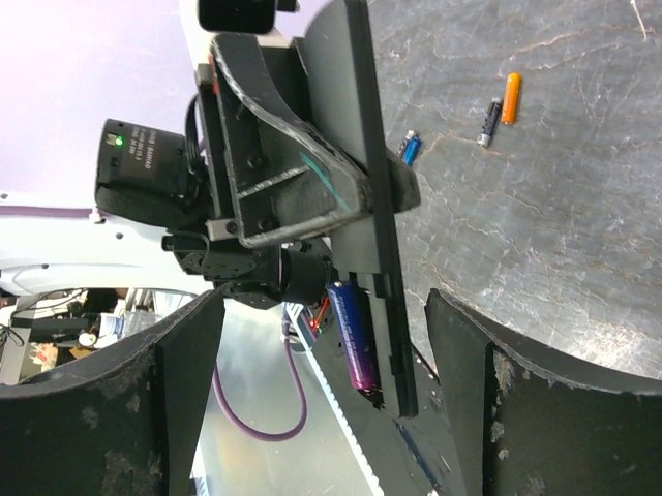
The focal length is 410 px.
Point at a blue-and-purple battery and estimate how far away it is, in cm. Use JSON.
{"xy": [343, 293], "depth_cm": 15.6}
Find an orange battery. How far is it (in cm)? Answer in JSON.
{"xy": [513, 80], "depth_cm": 34.0}
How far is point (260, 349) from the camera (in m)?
0.612
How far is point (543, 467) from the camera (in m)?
0.072
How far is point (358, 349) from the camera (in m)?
0.156
